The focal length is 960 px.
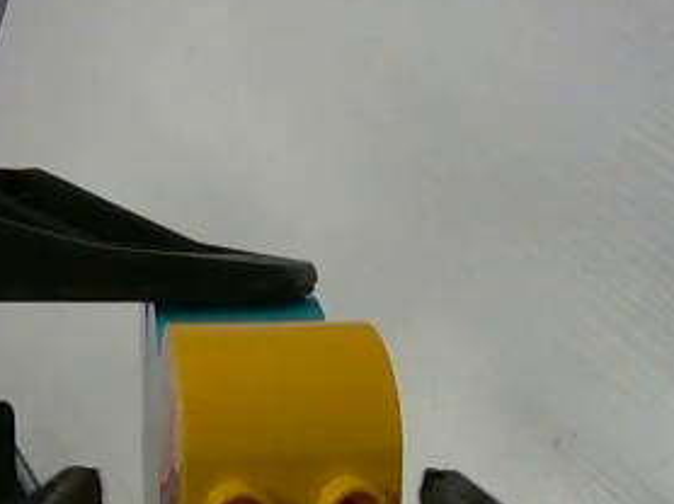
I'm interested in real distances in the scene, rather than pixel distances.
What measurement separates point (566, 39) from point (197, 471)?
10.34 inches

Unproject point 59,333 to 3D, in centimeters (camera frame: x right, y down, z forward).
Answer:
(-17.3, 5.0, 58.3)

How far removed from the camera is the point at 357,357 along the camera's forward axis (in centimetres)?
13.7

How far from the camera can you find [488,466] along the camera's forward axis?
353 millimetres

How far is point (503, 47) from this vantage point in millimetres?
366

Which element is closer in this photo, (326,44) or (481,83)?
(481,83)

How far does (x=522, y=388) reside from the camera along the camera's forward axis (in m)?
0.35

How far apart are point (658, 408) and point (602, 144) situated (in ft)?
0.30

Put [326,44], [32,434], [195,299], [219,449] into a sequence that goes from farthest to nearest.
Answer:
[32,434] → [326,44] → [195,299] → [219,449]

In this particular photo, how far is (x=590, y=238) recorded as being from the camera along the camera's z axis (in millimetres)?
334

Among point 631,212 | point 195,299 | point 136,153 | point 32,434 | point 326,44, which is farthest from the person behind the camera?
point 32,434

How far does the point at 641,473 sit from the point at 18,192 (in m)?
0.22

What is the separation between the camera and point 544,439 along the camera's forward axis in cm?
33.8

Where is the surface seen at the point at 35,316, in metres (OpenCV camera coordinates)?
(-0.195, 0.041, 0.605)

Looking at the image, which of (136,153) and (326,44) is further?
(136,153)

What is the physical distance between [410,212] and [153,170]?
0.604 ft

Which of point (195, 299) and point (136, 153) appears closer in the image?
point (195, 299)

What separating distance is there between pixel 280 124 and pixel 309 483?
13.16 inches

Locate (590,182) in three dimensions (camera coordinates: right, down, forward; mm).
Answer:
(85, -23, 336)

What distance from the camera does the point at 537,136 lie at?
352 mm

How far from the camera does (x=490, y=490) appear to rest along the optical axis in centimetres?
35.1

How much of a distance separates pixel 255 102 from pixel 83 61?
17.0cm

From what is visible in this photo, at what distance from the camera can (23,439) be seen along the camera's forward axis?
1.987ft
